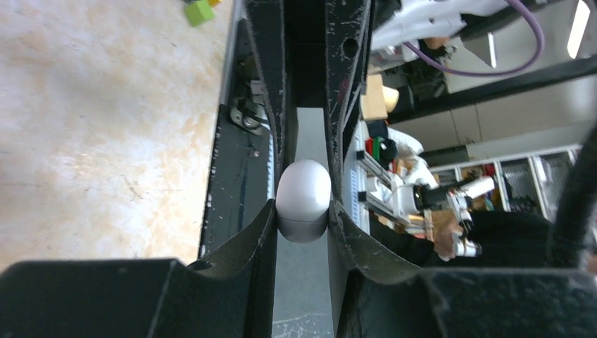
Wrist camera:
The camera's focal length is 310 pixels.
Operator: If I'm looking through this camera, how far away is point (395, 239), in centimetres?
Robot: Around 106.9 centimetres.
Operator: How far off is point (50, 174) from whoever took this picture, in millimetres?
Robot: That's 252 millimetres.
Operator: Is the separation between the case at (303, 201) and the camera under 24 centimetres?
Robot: yes
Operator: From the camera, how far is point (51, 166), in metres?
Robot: It's roughly 0.254 metres from the lens.
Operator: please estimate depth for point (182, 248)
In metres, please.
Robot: Maybe 0.350 metres.
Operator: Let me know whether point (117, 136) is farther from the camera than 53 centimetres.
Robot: no
